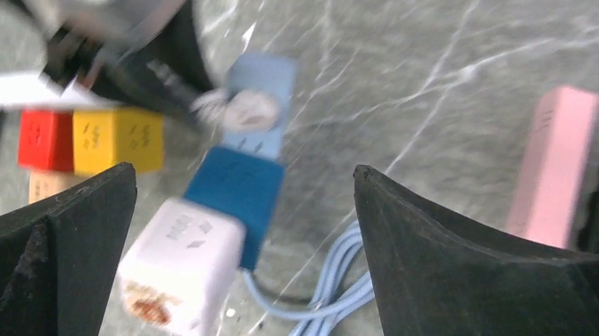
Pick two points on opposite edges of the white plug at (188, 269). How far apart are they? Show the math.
Real size ~ 6.2 cm
Edge pixels: (131, 246), (229, 287)
Size in the image = sqrt((229 - 131)**2 + (287 - 246)**2) = 106 px
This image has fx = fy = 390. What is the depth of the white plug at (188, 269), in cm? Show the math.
Depth = focal length * real size / size in the image = 390 * 6.2 / 106 = 22.8 cm
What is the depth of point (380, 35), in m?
0.408
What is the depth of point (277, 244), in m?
0.382
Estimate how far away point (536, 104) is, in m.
0.356
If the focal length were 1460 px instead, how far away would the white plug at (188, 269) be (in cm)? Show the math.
Depth = focal length * real size / size in the image = 1460 * 6.2 / 106 = 85.4 cm
